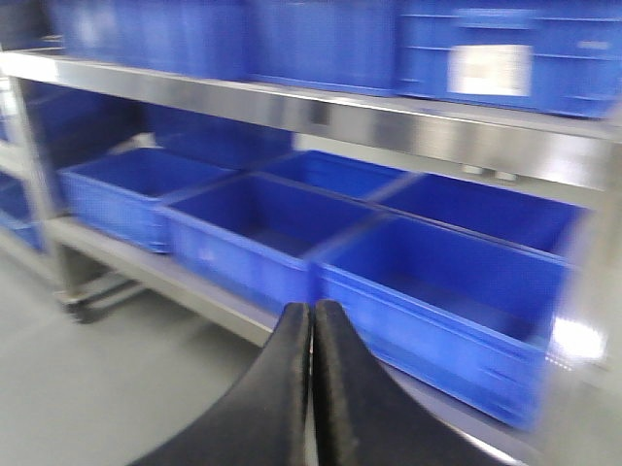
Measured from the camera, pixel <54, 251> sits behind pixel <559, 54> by 87.8 cm.
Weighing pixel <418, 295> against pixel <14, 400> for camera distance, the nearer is pixel <418, 295>.
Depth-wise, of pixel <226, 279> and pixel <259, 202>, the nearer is pixel <226, 279>.
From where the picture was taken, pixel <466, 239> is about 109.1 cm away.
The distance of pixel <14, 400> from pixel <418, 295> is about 115.4 cm.
